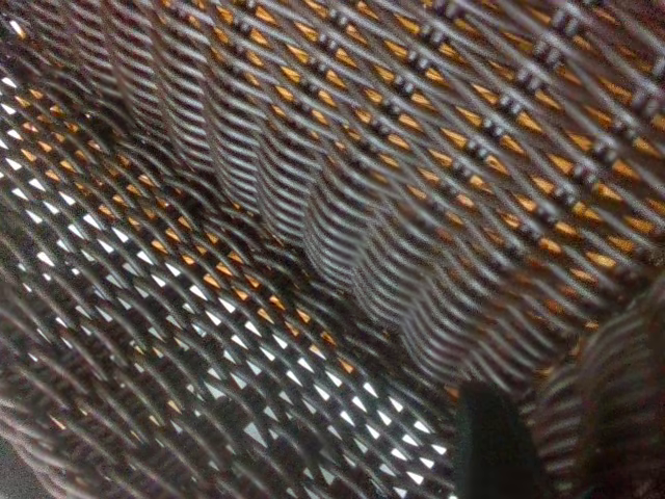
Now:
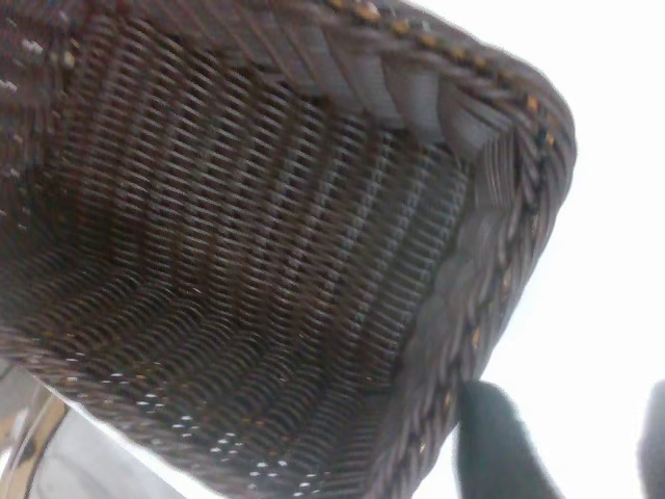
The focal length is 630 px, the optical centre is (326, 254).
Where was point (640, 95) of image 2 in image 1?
out of view
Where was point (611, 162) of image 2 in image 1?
out of view
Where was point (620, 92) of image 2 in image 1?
out of view
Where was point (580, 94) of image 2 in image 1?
out of view
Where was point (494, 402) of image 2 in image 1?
on the gripper
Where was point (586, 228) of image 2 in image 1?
out of view
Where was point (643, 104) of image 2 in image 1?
out of view
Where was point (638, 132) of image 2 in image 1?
out of view
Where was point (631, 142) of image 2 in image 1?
out of view
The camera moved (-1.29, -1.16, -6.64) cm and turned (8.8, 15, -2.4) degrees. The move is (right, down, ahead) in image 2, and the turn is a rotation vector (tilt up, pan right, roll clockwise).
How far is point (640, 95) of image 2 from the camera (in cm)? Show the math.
In image 1: out of view, so can't triangulate
Depth by eye ≈ 34.6 cm
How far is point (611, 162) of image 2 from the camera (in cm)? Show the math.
In image 1: out of view, so can't triangulate
Depth by eye ≈ 35.5 cm
